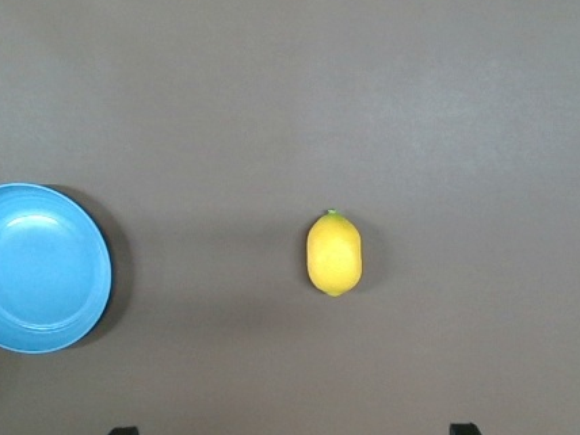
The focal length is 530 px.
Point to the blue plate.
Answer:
[27, 267]

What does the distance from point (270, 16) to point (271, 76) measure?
6.4 cm

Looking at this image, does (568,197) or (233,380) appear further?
(233,380)

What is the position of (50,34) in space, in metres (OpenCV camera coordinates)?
(-0.268, -0.205, 0.619)

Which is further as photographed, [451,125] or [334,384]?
[334,384]

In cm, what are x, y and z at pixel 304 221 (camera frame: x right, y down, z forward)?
(1.7, 0.5, 60.4)

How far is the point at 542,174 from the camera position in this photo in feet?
1.854

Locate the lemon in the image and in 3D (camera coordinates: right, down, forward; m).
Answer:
(334,255), at (0.045, 0.039, 0.532)

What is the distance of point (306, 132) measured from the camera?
1.949 ft

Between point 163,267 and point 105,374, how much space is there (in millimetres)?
156

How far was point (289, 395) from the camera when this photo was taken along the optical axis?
0.626 meters

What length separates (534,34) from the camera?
0.553 metres

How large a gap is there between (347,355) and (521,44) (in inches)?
15.75

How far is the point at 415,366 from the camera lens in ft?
1.980

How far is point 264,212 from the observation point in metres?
0.608

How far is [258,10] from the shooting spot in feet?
1.930

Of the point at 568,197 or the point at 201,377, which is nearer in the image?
the point at 568,197

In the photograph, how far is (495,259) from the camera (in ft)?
1.904

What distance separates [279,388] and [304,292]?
123 millimetres
